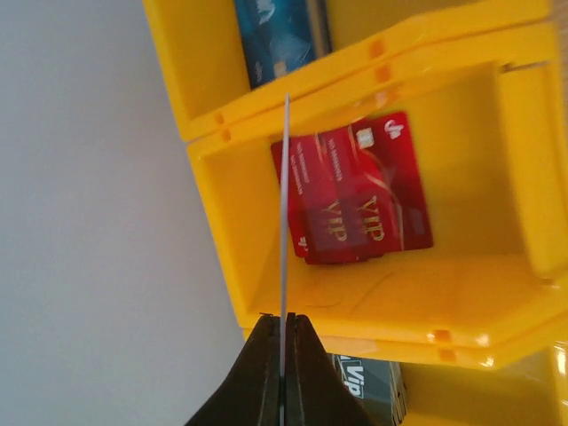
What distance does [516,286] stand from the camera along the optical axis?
0.519 ft

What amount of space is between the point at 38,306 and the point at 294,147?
0.597ft

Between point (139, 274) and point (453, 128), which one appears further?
point (139, 274)

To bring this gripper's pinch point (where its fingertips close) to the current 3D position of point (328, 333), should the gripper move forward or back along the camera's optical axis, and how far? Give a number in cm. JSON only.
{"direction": "forward", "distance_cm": 8.6}

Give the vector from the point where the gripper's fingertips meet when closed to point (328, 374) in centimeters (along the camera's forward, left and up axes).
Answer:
(-3.3, -0.8, 0.5)

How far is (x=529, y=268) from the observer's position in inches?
6.73

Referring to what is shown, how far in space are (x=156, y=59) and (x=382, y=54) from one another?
0.213 m

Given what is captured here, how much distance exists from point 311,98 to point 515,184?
0.313ft

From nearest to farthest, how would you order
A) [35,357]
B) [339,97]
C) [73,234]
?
[339,97] → [35,357] → [73,234]

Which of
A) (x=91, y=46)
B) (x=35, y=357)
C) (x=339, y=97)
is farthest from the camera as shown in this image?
(x=91, y=46)

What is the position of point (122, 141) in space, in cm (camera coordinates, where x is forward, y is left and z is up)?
(24.7, 11.4, 4.9)

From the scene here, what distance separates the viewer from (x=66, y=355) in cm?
20.2

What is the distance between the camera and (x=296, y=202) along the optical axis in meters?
0.253

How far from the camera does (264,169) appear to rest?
0.814 ft

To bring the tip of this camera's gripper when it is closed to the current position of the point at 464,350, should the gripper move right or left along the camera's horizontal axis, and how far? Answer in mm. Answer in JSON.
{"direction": "right", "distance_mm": 76}

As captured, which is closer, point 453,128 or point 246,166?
point 453,128

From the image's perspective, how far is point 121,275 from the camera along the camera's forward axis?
0.234 metres

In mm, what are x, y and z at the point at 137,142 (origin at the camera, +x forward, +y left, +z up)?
(256, 107, 50)

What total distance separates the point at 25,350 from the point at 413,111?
254 mm

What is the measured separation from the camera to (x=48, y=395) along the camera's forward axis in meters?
0.192

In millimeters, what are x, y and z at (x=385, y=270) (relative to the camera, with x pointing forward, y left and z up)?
(220, -66, -38)

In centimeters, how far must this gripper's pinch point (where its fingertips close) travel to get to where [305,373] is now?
3.3

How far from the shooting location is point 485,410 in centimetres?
22.4

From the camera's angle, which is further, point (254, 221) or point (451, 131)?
point (254, 221)

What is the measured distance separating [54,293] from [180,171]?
125 mm

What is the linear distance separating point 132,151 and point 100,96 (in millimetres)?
42

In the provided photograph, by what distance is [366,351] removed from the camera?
0.172m
